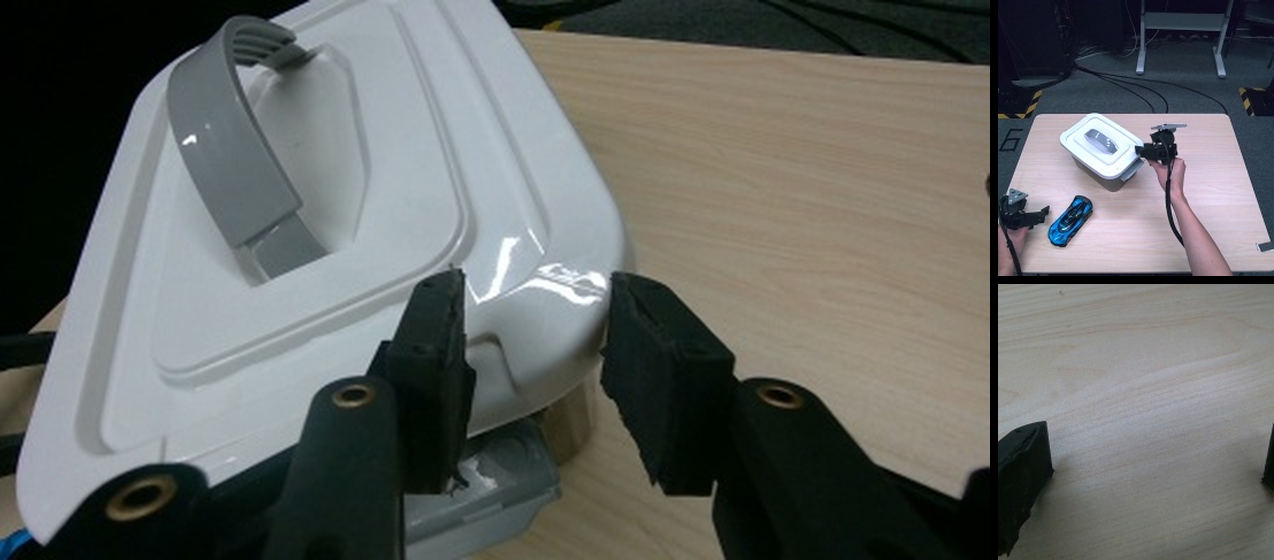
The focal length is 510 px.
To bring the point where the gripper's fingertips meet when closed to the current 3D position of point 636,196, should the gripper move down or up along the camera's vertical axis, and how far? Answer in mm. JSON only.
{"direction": "up", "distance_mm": 56}

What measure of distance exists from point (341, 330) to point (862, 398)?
0.663 feet

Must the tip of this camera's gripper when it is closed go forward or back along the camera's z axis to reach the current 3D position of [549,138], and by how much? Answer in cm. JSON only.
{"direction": "forward", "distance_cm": 5.3}

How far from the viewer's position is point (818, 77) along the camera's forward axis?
303 millimetres

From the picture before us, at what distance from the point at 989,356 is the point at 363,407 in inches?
9.81

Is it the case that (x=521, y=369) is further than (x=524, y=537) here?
No

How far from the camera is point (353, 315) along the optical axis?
0.153 metres

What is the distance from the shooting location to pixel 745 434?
0.065m

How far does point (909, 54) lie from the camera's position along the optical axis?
1.071m

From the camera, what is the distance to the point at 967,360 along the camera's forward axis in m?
0.198

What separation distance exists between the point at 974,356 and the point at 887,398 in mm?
37

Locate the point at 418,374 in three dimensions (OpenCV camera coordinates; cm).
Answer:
(-1.1, 1.3, 7.3)

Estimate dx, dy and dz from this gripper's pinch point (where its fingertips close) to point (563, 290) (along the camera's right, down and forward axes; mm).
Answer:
(7, -6, 4)

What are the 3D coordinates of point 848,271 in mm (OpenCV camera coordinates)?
(164, -4, 231)

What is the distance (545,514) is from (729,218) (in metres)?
0.174

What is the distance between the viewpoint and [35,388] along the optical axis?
34.4 centimetres

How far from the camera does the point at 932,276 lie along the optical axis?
220 mm

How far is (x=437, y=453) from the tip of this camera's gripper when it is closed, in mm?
44

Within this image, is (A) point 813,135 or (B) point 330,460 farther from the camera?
(A) point 813,135

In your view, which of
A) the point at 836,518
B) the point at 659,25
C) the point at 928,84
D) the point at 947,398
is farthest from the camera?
the point at 659,25

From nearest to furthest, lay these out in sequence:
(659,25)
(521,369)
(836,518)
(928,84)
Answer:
(836,518) < (521,369) < (928,84) < (659,25)

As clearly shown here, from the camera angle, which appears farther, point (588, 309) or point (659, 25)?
point (659, 25)

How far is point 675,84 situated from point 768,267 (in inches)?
5.96

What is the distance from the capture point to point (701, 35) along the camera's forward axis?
1.310 meters

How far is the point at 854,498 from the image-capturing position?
0.170ft

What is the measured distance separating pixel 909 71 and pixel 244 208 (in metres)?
0.355

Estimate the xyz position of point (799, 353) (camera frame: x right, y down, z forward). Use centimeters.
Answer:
(13.2, 3.1, 21.7)
